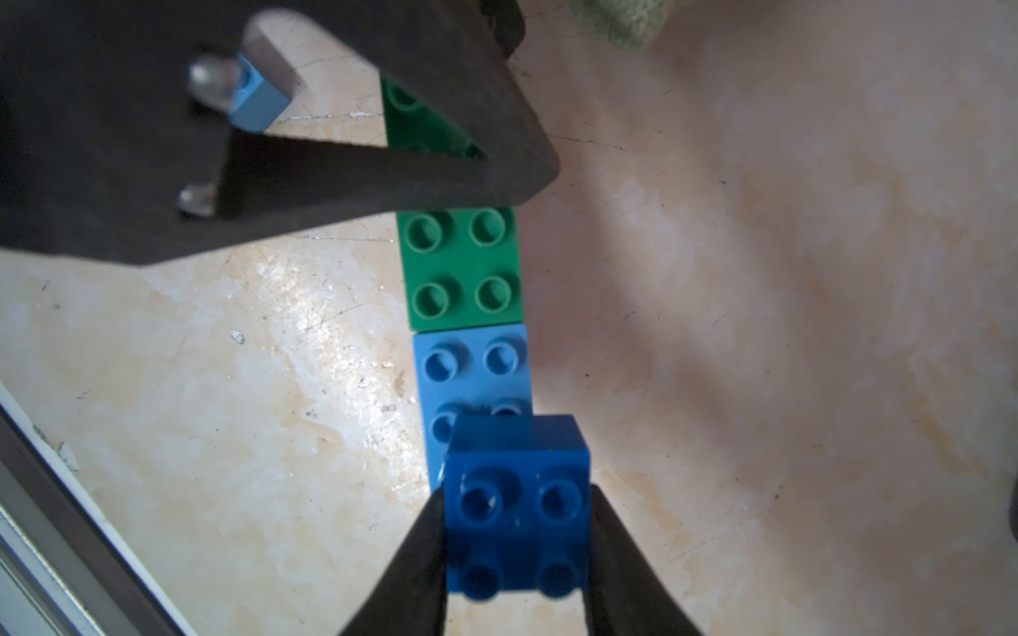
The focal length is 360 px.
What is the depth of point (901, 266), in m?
0.180
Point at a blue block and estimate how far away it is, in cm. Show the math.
Location: (517, 465)
Endpoints: (445, 507), (589, 506)
Apparent size = sqrt((589 - 445)**2 + (507 - 506)**2) = 144 px
Physical size ~ 3.3 cm
Depth = focal length * physical size / apparent size = 360 * 3.3 / 144 = 8.2 cm
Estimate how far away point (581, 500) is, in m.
0.080
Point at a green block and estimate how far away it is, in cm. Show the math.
Location: (457, 246)
Endpoints: (404, 273), (519, 261)
Apparent size = sqrt((519 - 404)**2 + (273 - 261)**2) = 116 px
Physical size ~ 3.2 cm
Depth = focal length * physical size / apparent size = 360 * 3.2 / 116 = 9.9 cm
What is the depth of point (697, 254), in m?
0.178
